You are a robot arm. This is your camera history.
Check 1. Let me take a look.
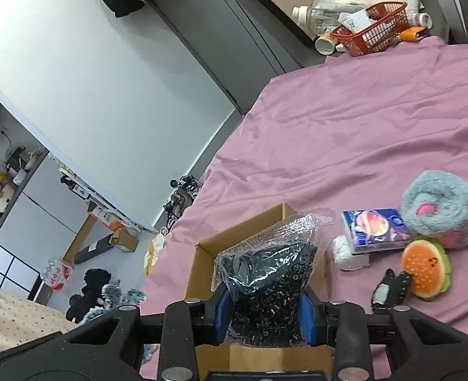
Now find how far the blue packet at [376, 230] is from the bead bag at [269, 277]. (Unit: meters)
~0.22 m
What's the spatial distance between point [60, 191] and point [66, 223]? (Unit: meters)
~0.27 m
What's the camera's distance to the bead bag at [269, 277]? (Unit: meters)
~0.12 m
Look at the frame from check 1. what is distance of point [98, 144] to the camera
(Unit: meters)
~1.35 m
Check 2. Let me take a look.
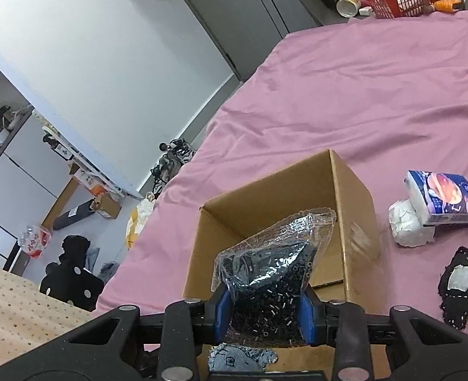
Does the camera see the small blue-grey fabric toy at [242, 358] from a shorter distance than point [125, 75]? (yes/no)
yes
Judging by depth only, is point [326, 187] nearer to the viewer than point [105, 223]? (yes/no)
yes
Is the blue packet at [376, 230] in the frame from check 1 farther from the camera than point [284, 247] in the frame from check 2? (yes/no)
yes
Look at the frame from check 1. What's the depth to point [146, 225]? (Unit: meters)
~1.58 m
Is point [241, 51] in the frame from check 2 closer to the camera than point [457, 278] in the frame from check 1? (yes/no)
no
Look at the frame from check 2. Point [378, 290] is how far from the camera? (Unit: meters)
~0.20 m
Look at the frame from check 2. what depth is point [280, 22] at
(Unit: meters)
~1.22 m
